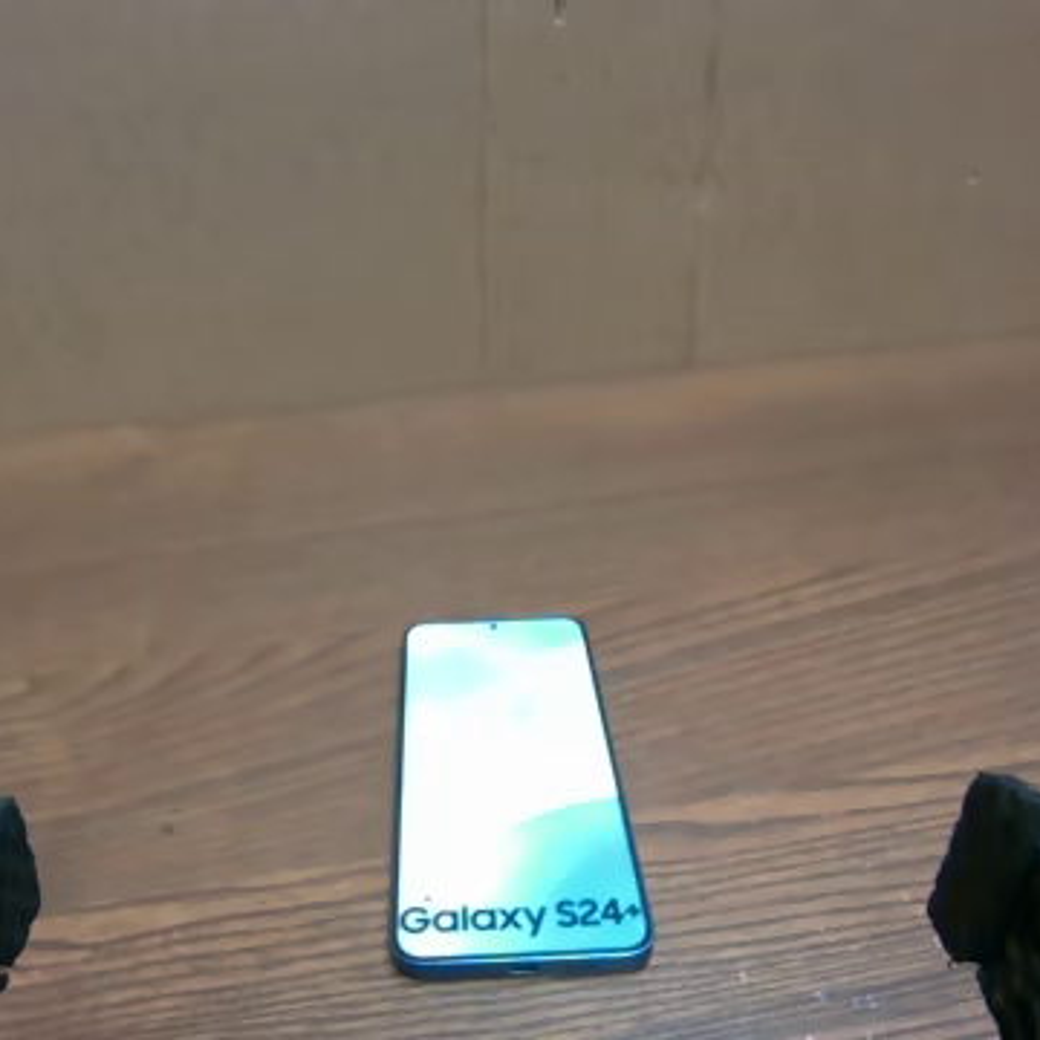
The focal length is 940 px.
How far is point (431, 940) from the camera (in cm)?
26.9
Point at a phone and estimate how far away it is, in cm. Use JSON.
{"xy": [518, 876], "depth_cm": 28.6}
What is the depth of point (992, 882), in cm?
9.1
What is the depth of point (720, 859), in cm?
29.9
